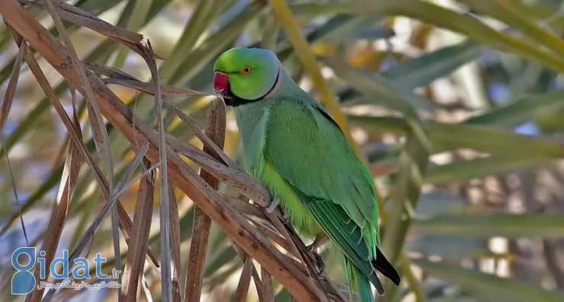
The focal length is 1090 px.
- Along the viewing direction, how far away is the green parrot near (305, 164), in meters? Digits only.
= 0.737
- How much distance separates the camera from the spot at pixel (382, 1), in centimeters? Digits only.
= 75.4
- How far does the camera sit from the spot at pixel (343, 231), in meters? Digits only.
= 0.693
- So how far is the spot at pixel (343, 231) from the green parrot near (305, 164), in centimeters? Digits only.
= 6.5
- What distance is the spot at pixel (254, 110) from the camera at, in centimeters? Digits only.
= 76.7
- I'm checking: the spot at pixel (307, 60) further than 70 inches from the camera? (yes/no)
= no
